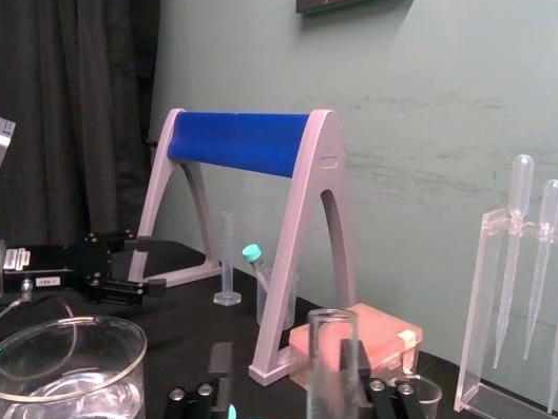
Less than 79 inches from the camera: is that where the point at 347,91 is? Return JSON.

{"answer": true}

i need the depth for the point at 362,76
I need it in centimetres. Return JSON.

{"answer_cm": 81.2}

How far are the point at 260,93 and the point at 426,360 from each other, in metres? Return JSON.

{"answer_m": 0.749}

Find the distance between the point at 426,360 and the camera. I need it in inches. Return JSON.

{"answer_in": 18.6}

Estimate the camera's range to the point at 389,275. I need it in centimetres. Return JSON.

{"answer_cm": 82.3}

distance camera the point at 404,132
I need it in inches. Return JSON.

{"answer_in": 30.0}

